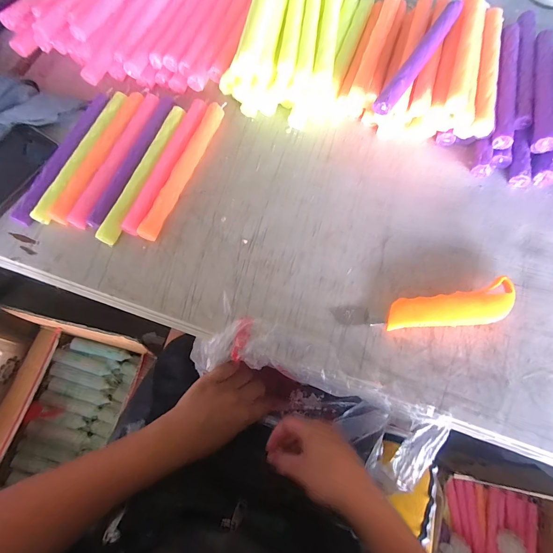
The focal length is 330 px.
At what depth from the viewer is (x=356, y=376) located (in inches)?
13.21

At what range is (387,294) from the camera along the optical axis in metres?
0.360

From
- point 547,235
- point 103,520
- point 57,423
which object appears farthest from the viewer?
point 57,423

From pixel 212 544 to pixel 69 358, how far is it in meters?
0.753

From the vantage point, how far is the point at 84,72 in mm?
434

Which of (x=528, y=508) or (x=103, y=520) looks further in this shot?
(x=528, y=508)

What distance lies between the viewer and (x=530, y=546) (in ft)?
2.661

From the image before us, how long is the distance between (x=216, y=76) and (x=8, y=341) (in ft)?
2.355

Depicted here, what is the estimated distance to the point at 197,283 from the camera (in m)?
0.370

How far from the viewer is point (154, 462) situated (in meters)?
0.340

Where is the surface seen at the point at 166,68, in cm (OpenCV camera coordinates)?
(-14.6, -27.8, 44.0)

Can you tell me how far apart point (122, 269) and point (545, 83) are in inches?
21.68

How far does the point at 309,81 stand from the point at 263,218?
17.9 centimetres

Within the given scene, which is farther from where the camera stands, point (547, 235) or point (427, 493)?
point (427, 493)

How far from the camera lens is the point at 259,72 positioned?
0.412 m

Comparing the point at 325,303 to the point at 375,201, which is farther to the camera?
the point at 375,201

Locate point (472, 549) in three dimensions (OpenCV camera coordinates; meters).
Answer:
(0.482, 0.671, 0.811)

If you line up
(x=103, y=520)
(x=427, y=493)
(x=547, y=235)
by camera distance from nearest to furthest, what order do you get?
(x=103, y=520) → (x=547, y=235) → (x=427, y=493)

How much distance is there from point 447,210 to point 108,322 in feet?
3.701

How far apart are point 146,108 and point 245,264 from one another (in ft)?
0.811

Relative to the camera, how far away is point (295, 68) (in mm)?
403

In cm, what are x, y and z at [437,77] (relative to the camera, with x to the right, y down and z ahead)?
(19.2, -23.7, 39.4)

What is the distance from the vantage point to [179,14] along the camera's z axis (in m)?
0.460
